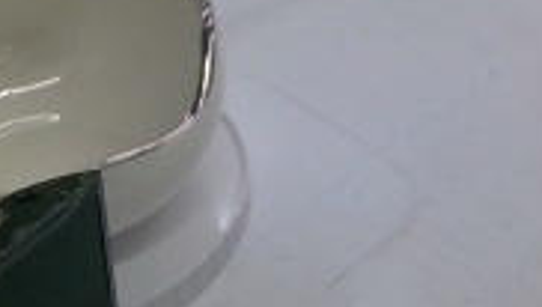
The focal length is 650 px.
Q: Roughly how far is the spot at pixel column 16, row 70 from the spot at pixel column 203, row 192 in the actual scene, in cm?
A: roughly 8.7 cm
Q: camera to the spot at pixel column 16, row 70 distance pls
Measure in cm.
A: roughly 26.5 cm
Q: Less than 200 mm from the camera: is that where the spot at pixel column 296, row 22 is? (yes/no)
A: no
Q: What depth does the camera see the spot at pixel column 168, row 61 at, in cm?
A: roughly 24.3 cm
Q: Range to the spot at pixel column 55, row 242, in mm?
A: roughly 76 mm
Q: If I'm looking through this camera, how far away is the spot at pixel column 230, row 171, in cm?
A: roughly 28.0 cm
